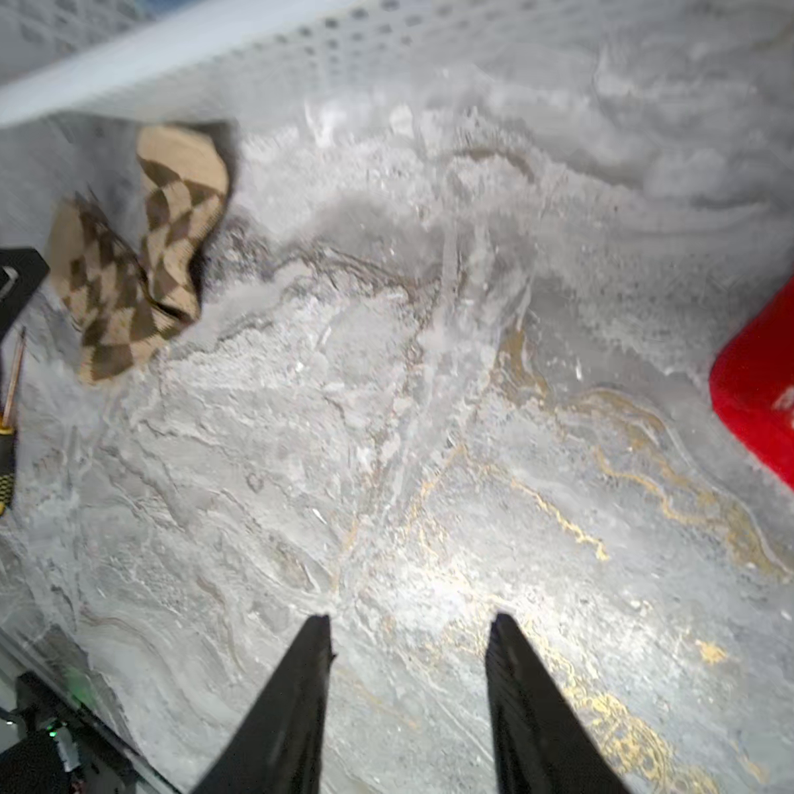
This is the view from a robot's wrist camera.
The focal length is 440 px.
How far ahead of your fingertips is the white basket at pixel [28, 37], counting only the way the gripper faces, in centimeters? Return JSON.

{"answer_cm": 20.8}

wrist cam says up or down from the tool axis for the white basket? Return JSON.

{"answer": "up"}

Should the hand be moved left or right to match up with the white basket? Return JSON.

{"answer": "left"}

